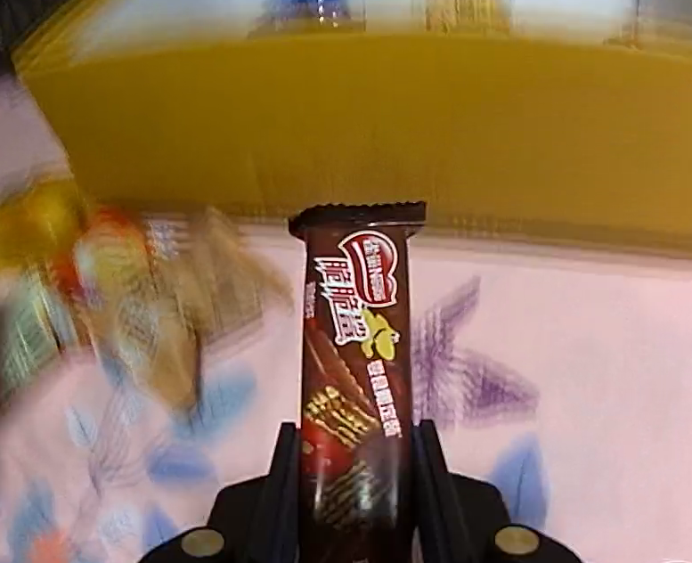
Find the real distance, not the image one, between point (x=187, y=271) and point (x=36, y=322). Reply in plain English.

The 3D distance between point (x=187, y=271) and point (x=36, y=322) comes to 8.7 centimeters.

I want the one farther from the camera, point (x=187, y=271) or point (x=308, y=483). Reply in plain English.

Depth comparison of point (x=187, y=271) and point (x=308, y=483): the farther is point (x=187, y=271).

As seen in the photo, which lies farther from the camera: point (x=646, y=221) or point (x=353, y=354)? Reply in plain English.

As for point (x=646, y=221) and point (x=353, y=354), the farther away is point (x=646, y=221).

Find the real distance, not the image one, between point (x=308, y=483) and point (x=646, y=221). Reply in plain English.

The Euclidean distance from point (x=308, y=483) to point (x=646, y=221) measures 19.0 centimeters.

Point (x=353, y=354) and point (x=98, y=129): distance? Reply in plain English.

Straight-line distance, point (x=353, y=354) to point (x=98, y=129): 19.9 centimeters.

